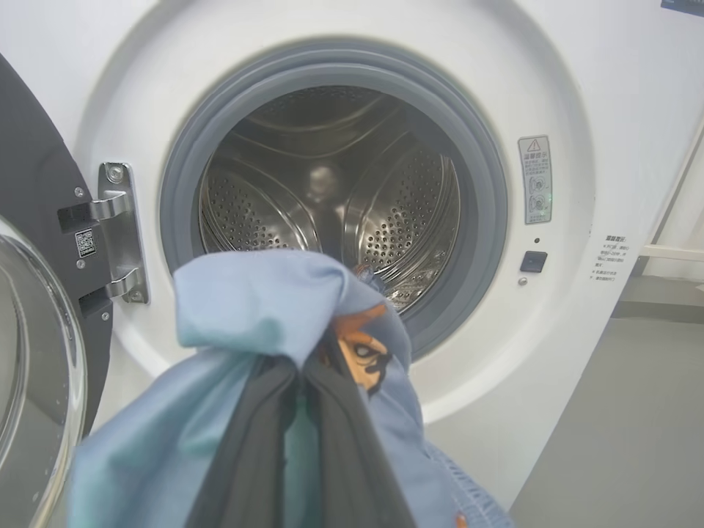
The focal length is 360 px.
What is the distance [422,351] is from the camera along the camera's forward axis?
42.1cm

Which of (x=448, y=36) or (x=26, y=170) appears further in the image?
(x=448, y=36)

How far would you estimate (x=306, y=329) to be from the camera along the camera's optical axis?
0.085m

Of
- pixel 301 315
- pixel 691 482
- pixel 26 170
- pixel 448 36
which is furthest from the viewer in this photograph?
pixel 691 482

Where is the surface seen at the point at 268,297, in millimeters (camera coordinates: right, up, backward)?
(-21, -8, -89)

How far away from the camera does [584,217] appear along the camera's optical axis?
363 millimetres

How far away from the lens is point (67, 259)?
0.258 m

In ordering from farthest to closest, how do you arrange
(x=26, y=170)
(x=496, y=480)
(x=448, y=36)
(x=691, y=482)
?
(x=691, y=482) → (x=496, y=480) → (x=448, y=36) → (x=26, y=170)

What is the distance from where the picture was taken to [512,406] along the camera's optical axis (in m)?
0.445

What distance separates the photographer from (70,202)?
254mm

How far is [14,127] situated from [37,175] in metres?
0.034

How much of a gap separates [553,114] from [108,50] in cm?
37.6

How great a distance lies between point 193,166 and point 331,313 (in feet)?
0.924

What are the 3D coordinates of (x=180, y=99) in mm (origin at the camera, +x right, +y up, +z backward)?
(-148, 143, -292)

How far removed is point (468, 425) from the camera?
17.71 inches

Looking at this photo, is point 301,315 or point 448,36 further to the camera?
point 448,36

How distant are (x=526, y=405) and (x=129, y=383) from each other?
45.5cm

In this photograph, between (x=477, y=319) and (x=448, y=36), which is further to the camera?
(x=477, y=319)

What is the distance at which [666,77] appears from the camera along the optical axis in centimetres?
30.9

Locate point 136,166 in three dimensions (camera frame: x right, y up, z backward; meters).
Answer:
(-0.199, 0.090, -0.310)

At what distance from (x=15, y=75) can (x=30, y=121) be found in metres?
0.029

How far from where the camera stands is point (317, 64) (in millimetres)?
296

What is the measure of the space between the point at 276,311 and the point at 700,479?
3.416 ft
